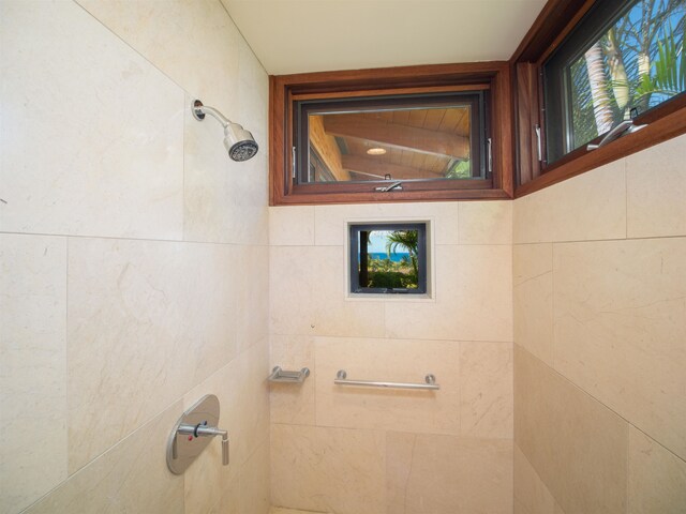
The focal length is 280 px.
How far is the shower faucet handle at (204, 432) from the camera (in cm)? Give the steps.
Edge pixels: (177, 426), (229, 461)
Real span: about 17.3 cm
Span in pixels = sqrt((229 - 177)^2 + (461 - 426)^2) = 63 px
Depth = focal length * real span / span in pixels = 280 * 17.3 / 63 = 76.9 cm
